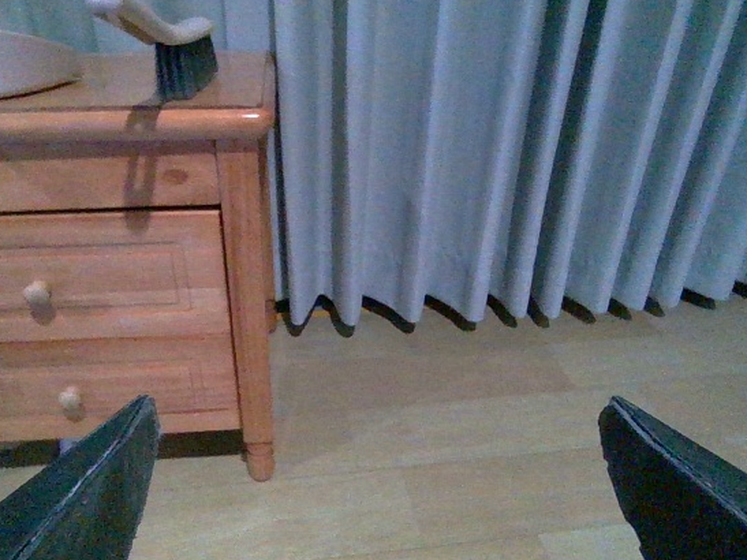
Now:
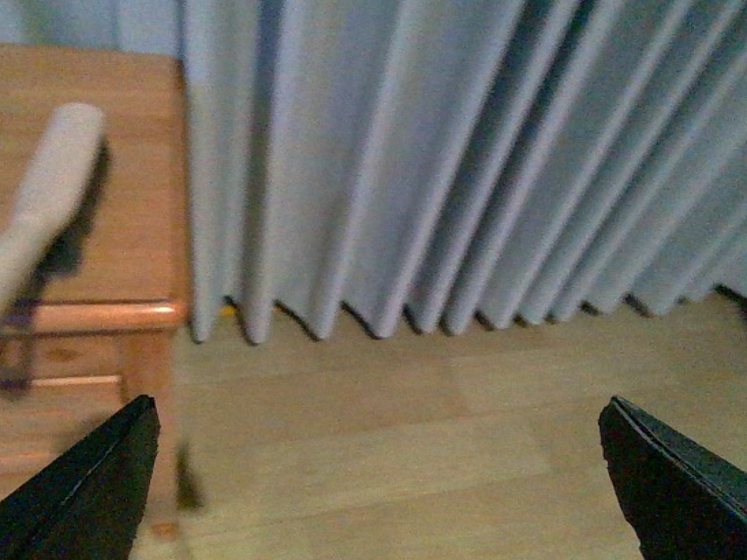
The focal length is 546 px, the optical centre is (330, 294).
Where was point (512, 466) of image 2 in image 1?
out of view
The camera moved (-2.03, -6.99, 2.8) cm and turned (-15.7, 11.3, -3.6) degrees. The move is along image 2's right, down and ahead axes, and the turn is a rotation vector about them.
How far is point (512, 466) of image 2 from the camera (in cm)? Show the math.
In image 1: out of view, so can't triangulate
Estimated depth ≈ 93.5 cm
